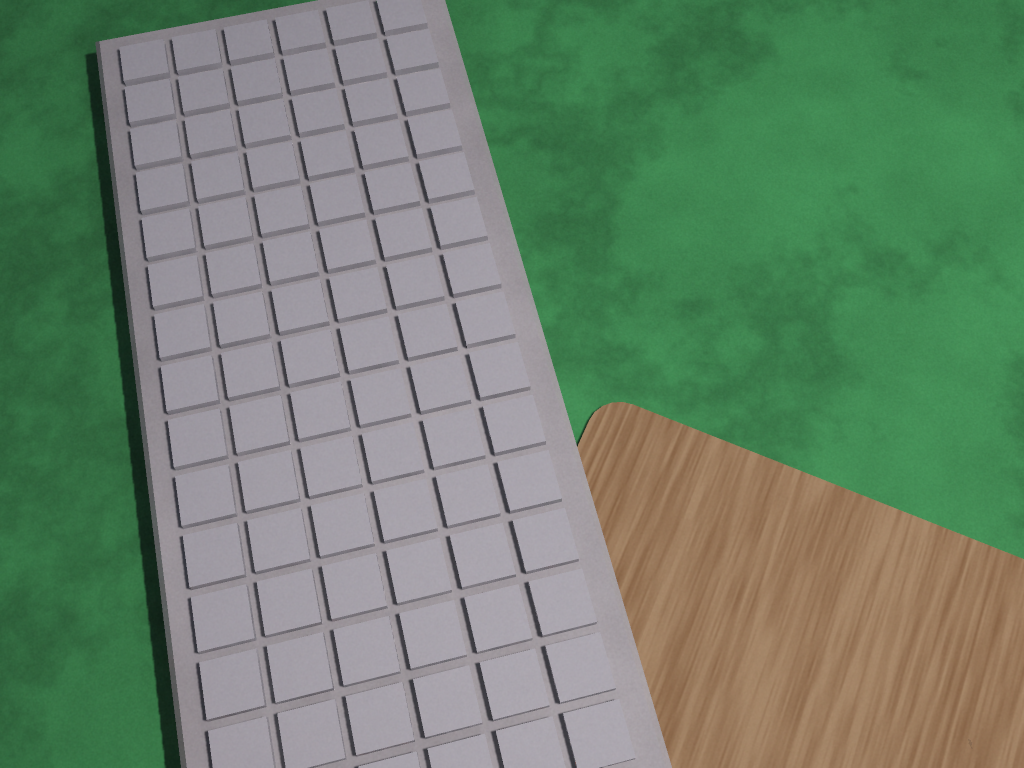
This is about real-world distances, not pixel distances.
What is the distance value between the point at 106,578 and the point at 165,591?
29mm

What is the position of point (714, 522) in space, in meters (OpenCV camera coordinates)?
(0.063, 0.043, 0.347)

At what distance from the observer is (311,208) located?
0.38 metres

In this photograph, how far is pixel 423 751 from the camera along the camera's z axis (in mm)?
305

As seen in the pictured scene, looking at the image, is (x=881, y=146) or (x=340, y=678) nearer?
(x=340, y=678)

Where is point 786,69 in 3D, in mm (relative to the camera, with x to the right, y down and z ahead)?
(104, -120, 425)

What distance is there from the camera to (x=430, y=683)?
310 millimetres

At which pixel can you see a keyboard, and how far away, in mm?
(354, 410), 348 mm

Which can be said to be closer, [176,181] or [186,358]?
[186,358]

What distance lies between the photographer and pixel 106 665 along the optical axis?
13.02 inches

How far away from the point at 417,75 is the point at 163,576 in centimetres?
19.5

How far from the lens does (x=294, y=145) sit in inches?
15.40

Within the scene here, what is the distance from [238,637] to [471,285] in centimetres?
13.1

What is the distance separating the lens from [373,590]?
1.053ft

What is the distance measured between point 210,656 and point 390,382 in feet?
0.32

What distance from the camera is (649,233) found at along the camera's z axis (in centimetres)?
39.4

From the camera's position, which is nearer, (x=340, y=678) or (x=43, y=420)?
(x=340, y=678)

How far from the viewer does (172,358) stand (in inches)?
13.98
